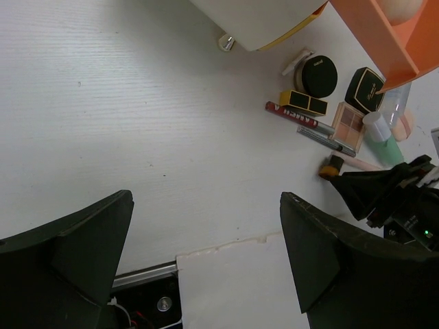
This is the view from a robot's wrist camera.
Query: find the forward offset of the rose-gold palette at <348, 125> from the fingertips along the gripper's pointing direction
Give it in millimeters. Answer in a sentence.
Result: Measured along the approach axis, the fingertips are short of the rose-gold palette at <348, 125> by 263 millimeters.
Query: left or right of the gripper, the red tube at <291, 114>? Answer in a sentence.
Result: The red tube at <291, 114> is positioned to the gripper's right.
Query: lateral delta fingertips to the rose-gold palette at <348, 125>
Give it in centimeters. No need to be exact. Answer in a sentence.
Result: The side offset from the fingertips to the rose-gold palette at <348, 125> works out to 23 centimeters to the right.
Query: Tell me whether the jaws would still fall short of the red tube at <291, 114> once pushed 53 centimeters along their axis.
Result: No.
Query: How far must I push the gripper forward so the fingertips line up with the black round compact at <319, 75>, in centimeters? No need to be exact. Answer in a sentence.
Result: Along where the gripper points, the separation between its tips and the black round compact at <319, 75> is 28 centimeters.
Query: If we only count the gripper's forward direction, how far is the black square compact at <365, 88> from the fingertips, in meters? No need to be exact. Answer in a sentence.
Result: Looking down the gripper's axis, the fingertips are behind the black square compact at <365, 88> by 0.30 meters.
